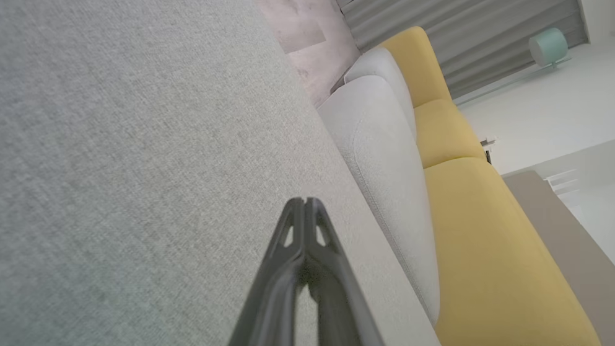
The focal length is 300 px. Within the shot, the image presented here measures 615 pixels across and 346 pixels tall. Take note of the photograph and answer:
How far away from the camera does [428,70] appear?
2586 mm

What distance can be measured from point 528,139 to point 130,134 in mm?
2407

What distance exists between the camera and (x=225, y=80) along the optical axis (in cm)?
21.8

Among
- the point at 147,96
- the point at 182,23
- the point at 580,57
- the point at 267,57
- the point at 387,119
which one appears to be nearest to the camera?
the point at 147,96

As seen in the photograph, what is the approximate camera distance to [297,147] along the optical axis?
0.277 m

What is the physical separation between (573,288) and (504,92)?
2378 millimetres

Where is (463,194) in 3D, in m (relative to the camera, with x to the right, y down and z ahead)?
(0.673, 0.092, 1.310)

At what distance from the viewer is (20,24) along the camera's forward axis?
113 millimetres

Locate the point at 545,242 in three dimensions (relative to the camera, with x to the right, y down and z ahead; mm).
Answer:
(1014, 297, 1271)

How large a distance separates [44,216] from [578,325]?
101.0 centimetres

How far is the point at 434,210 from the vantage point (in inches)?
51.01

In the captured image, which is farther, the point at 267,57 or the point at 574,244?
the point at 574,244

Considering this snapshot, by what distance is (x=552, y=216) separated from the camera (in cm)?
137.6

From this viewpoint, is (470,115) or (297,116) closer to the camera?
(297,116)

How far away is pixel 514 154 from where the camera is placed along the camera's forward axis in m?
1.919

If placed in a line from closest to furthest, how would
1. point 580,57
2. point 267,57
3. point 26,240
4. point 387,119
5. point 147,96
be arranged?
point 26,240 < point 147,96 < point 267,57 < point 387,119 < point 580,57

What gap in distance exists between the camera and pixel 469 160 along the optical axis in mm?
1546

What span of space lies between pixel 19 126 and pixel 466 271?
1.078m

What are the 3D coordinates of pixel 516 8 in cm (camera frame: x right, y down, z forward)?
(203.0, -159.7, 294.8)

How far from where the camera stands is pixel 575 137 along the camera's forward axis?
1753 mm

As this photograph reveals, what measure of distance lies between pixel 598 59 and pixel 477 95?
38.13 inches

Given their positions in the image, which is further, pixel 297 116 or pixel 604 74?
pixel 604 74

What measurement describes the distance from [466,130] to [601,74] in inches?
54.68
